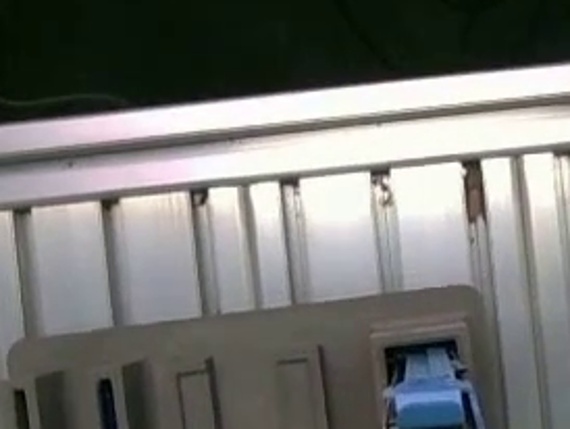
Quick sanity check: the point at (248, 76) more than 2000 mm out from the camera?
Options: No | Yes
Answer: No
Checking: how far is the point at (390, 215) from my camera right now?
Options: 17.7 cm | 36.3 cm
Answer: 36.3 cm
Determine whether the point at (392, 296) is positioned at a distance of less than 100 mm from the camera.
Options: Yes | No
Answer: No
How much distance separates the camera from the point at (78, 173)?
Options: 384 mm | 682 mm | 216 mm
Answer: 384 mm
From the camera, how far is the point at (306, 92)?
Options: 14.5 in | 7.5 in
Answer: 14.5 in
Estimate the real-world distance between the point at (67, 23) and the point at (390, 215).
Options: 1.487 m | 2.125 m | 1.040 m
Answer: 1.040 m
